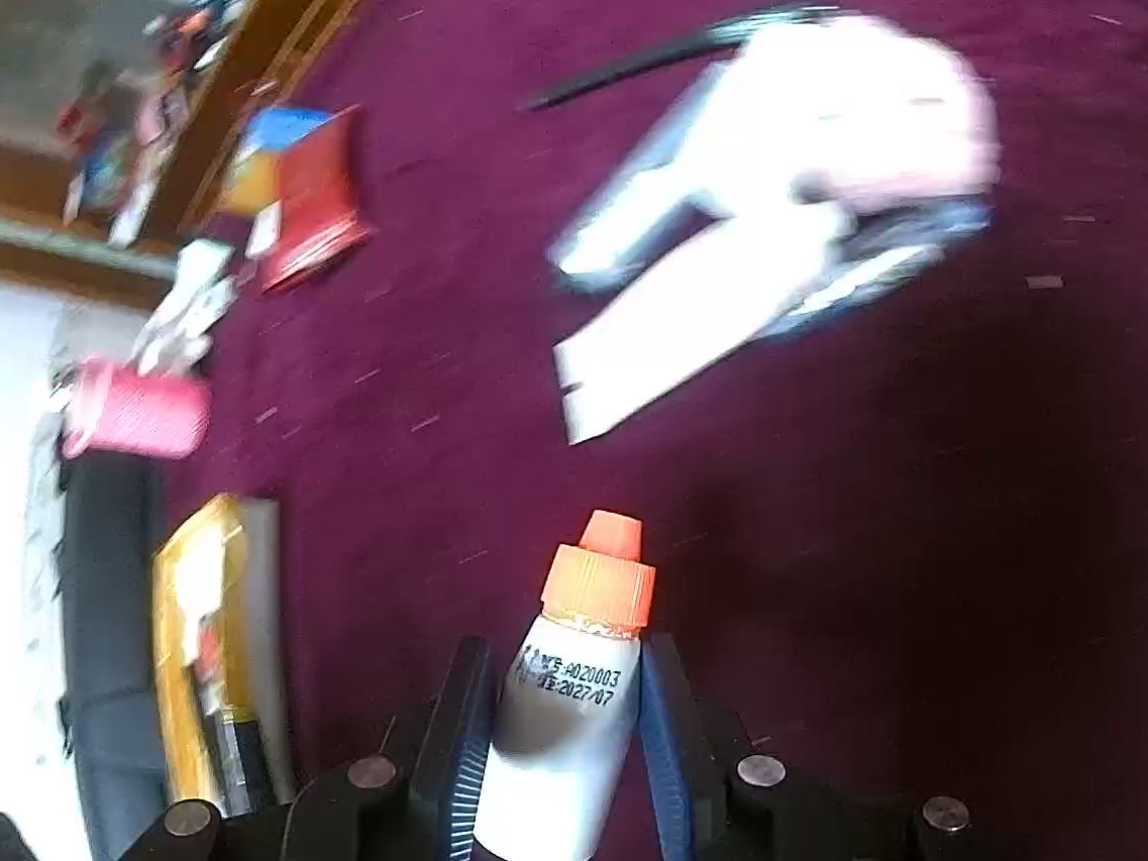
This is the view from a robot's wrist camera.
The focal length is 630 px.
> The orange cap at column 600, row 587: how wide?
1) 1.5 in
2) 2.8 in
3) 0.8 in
3)
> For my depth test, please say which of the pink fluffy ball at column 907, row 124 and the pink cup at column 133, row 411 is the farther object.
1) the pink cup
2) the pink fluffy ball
1)
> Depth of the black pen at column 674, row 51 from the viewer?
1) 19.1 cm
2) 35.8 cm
1)
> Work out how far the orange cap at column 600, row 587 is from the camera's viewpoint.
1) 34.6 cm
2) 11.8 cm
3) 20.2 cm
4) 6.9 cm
2)
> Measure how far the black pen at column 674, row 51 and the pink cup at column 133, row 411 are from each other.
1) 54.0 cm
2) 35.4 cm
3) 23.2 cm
1)
